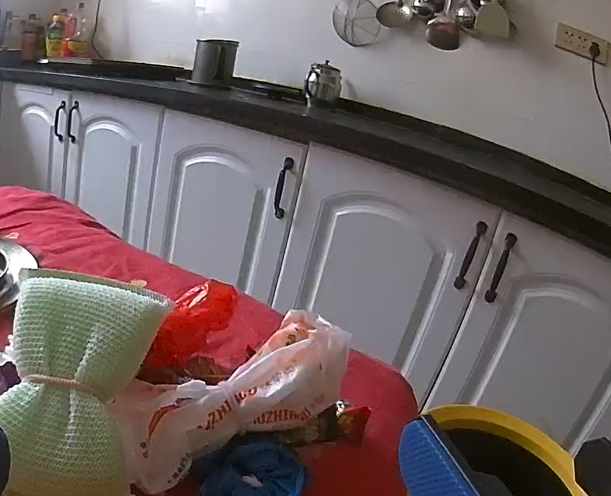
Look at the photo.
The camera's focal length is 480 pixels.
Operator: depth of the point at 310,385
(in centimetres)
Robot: ~28.0 centimetres
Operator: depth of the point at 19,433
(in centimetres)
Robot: ~18.3 centimetres
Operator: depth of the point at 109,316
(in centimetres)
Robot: ~23.6 centimetres
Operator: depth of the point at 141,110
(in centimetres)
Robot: ~114.4 centimetres
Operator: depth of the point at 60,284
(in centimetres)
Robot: ~24.0 centimetres
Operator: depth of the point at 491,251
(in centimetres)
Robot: ~81.6 centimetres
